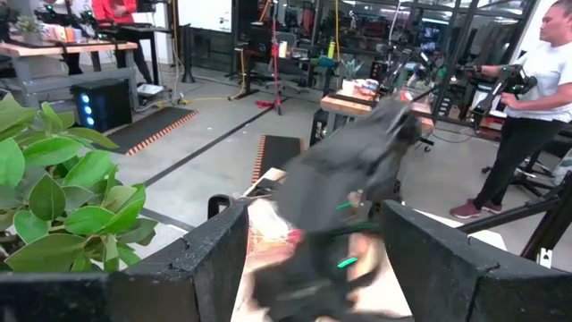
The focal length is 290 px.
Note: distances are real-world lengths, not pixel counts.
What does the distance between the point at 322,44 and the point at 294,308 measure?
15.741 ft

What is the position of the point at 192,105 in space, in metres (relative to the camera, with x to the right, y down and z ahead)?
(-1.695, -1.026, 5.088)

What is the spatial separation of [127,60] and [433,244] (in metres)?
4.757

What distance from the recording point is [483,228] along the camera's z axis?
74.6 centimetres

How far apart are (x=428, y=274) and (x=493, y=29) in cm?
502.6

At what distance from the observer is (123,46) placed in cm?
362.9

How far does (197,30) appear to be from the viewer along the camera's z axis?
204.68 inches

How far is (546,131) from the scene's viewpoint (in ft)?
7.060

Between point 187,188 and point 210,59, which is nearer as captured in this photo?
point 187,188

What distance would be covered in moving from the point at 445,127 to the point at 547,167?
179.7 cm

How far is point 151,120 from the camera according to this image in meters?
4.340

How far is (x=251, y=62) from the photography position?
532.3 cm

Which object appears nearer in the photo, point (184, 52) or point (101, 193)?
point (101, 193)

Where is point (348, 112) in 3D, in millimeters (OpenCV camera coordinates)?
(486, -418, 2370)

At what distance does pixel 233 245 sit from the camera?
0.083 m

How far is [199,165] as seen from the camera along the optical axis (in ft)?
10.647

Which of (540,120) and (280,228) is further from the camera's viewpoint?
(540,120)

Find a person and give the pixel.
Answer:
(536,106)
